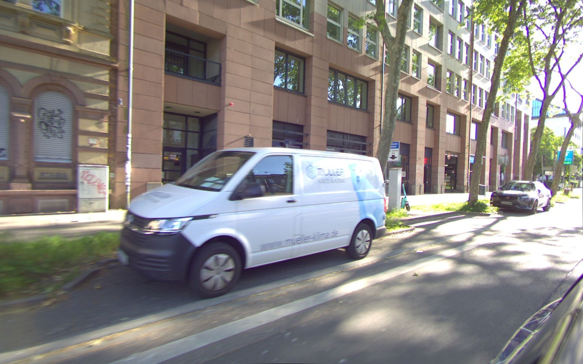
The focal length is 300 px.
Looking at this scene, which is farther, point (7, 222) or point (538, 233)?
point (538, 233)

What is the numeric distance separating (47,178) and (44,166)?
373 millimetres

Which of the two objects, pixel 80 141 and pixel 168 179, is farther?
pixel 80 141

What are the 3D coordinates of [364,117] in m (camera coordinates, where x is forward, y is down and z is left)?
(19.31, -3.76, -4.93)

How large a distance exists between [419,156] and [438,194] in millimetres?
3279

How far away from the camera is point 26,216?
8.16 m

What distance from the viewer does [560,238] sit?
791cm

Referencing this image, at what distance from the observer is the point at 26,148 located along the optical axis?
8.72m

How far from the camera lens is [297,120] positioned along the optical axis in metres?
15.7

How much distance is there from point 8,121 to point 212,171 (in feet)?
27.1

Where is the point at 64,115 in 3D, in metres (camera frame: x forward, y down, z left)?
(9.51, -1.93, 7.03)

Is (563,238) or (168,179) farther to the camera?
(563,238)

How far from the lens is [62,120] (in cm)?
945

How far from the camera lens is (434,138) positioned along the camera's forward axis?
25367 mm

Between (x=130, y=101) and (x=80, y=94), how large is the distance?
1410 mm

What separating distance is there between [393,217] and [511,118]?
37341 millimetres

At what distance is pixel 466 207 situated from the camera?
1341 cm

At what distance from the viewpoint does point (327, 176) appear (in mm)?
5105

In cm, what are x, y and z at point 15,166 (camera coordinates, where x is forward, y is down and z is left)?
(857, -33, 773)

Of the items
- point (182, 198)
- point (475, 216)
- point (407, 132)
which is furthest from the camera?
point (407, 132)

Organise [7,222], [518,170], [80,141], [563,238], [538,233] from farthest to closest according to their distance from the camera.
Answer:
[518,170] > [80,141] > [538,233] > [563,238] > [7,222]

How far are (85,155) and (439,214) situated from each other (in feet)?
41.7

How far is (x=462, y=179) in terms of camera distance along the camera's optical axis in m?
29.2
